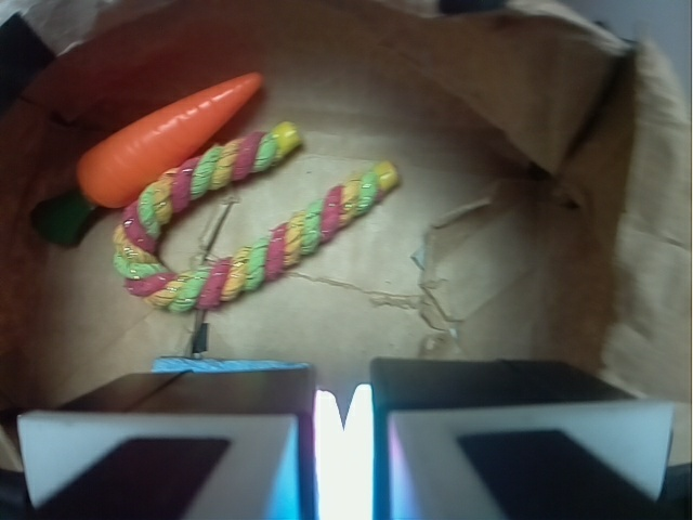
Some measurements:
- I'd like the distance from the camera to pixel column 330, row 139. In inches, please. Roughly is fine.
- 7 in
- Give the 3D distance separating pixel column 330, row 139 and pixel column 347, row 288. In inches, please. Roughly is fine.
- 3 in
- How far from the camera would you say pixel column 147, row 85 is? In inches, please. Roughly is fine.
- 6 in
